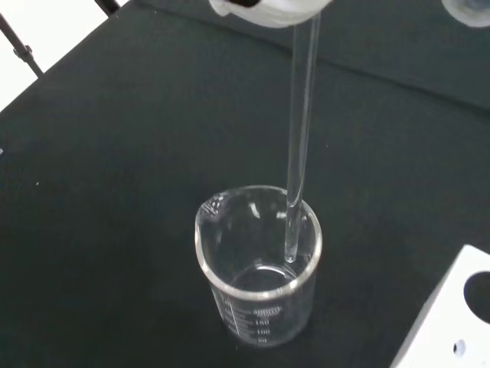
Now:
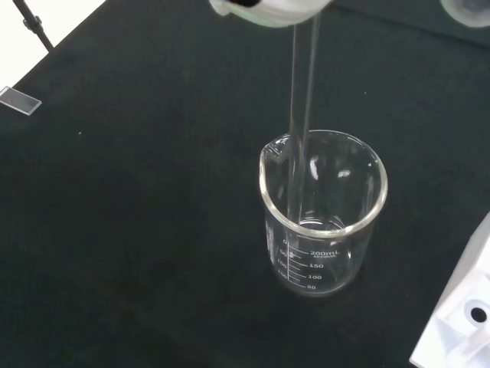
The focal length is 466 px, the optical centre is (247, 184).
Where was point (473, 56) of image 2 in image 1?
[438, 93]
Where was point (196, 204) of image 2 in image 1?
[154, 250]
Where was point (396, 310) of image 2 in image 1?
[350, 363]
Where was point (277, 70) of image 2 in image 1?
[242, 109]
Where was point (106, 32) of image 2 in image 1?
[75, 72]
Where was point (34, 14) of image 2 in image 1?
[24, 44]
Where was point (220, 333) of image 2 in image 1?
out of view
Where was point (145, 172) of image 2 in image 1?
[104, 218]
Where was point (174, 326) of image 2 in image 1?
out of view
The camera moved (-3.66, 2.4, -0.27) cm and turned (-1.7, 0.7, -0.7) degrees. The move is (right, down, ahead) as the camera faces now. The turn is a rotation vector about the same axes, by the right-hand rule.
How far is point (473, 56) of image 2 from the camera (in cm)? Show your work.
Match in image 1: (438, 93)
Lens distortion: small
With the camera's turn undone = (438, 93) rotated by (1.7, -0.7, 0.7) degrees = (434, 81)
Disparity in x = 434 − 473 = -39 px
Pixels from centre = 434 − 247 = 187 px
Depth = (focal length × move right − pixels from centre × move ahead) ÷ disparity = (466 × (-3.66) − 187 × (-0.27)) ÷ (-39) = (-1705.56 − (-50.49)) ÷ (-39) = -1655.07 ÷ (-39) = 42.4 cm
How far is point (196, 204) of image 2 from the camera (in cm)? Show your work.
Match in image 1: (154, 250)
Lens distortion: small
With the camera's turn undone = (154, 250) rotated by (1.7, -0.7, 0.7) degrees = (148, 235)
Disparity in x = 148 − 196 = -48 px
Pixels from centre = 148 − 247 = -99 px
Depth = (focal length × move right − pixels from centre × move ahead) ÷ disparity = (466 × (-3.66) − (-99) × (-0.27)) ÷ (-48) = (-1705.56 − 26.73) ÷ (-48) = -1732.29 ÷ (-48) = 36.1 cm
